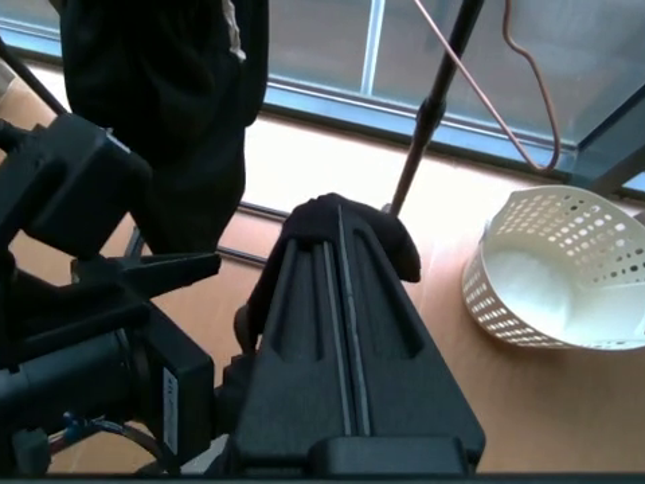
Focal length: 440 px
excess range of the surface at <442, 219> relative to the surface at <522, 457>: 0.2 metres
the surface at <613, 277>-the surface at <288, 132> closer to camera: the surface at <613, 277>
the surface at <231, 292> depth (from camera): 1.3 metres
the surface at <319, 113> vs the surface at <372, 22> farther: the surface at <319, 113>
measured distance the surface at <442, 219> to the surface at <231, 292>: 0.7 metres
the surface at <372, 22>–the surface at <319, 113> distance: 0.4 metres
